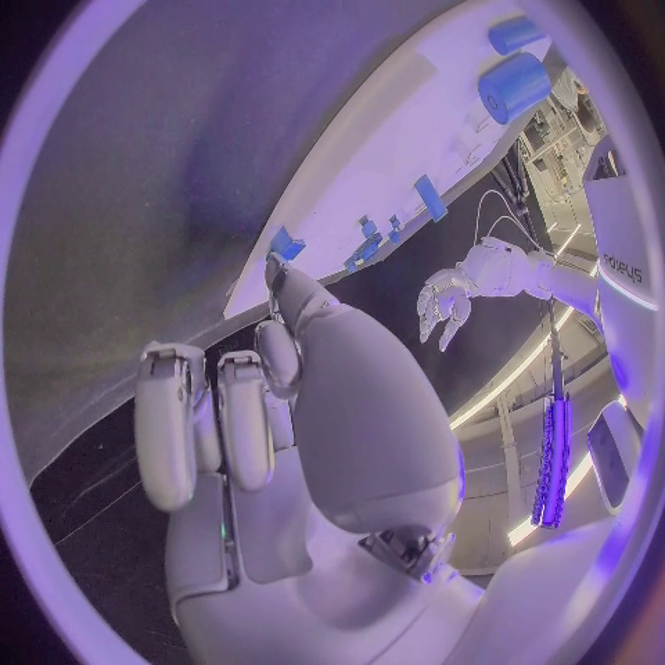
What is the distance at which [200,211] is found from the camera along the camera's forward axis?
64 millimetres

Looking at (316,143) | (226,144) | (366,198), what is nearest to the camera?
(226,144)

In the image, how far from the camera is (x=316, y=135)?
0.069m

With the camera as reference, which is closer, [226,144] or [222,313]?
[226,144]

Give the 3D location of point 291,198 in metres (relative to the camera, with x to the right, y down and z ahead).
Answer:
(-0.019, -0.060, 0.093)

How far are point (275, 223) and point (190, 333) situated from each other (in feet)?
0.381

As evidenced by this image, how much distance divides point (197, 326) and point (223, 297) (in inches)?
1.43

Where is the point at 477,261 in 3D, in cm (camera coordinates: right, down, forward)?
(32.4, -12.3, 31.1)

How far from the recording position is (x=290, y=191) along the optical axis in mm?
91

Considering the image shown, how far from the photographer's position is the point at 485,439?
74.52 inches

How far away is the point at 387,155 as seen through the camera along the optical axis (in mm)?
81

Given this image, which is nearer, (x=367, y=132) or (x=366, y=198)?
(x=367, y=132)

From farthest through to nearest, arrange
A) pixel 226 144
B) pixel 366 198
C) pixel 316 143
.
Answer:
1. pixel 366 198
2. pixel 316 143
3. pixel 226 144

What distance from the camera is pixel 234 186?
0.220ft

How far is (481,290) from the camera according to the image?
30.2 cm

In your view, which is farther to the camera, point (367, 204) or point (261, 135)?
point (367, 204)

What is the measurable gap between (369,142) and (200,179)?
0.072 meters

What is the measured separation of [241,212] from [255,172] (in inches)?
0.83

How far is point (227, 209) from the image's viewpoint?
0.076m

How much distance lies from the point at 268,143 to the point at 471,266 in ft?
1.414

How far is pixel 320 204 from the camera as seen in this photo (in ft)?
0.293

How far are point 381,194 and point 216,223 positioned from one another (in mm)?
117

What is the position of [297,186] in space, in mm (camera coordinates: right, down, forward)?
(-15, -63, 88)
